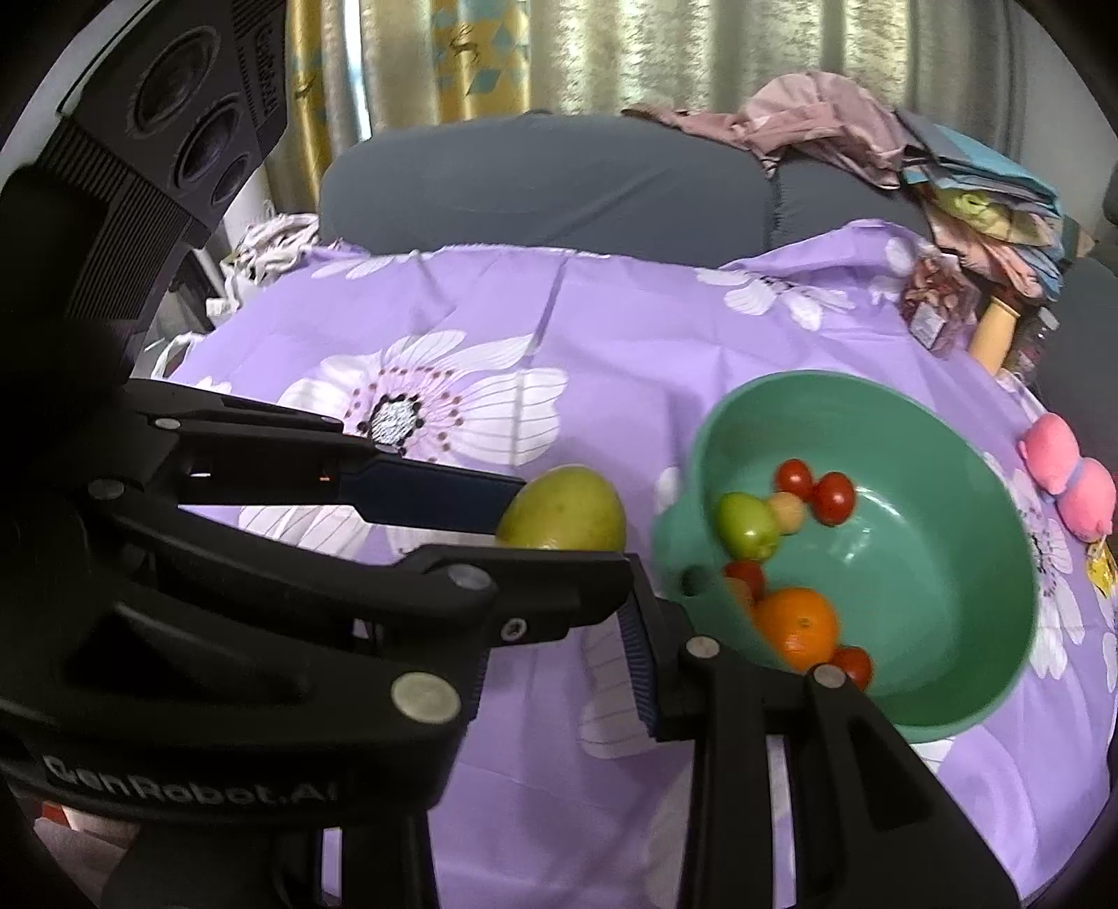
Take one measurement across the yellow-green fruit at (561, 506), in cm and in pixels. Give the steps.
True size ≈ 2.9 cm
Edge pixels: (509, 505), (623, 509)
Size in the image = sqrt((623 - 509)^2 + (509 - 505)^2) = 114 px
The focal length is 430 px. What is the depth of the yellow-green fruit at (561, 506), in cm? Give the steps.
Distance from the camera = focal length * true size / size in the image = 430 * 2.9 / 114 = 10.9 cm
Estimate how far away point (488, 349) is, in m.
0.330
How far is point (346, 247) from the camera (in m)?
0.599
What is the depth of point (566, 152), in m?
0.501
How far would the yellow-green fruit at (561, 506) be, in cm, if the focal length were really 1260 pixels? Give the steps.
Distance from the camera = focal length * true size / size in the image = 1260 * 2.9 / 114 = 32.1 cm
